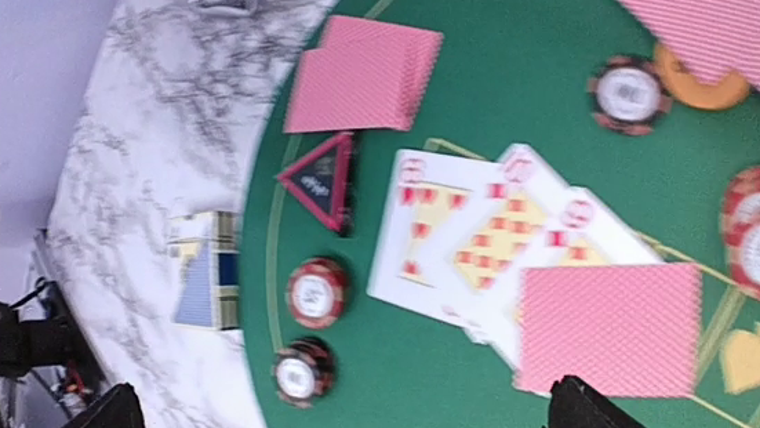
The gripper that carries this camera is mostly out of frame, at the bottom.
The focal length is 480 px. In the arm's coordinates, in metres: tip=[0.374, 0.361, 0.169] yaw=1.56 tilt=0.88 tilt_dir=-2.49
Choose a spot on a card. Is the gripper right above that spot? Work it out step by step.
Card: at (620, 327)
Going straight down, the gripper lands at: (532, 327)
Offset right in the image: about 0.044 m
Offset up in the image: about -0.002 m
Image right, in the arm's axes = (cos(yaw), sin(yaw)) = (cos(1.56), sin(1.56)) = (0.011, 1.000)
Image up, in the arm's axes = (-sin(yaw), cos(yaw)) = (-1.000, 0.011)
Move = offset right * image right + offset up * image up = 0.044 * (0.011, 1.000) + (-0.002) * (-1.000, 0.011) = (0.002, 0.044) m
Goal = tip + move = (0.374, 0.361) + (0.002, 0.044) = (0.376, 0.405) m
Distance to move = sqrt(0.002^2 + 0.044^2) = 0.044 m
Lined up (within 0.02 m)? 0.044 >= 0.02, so no
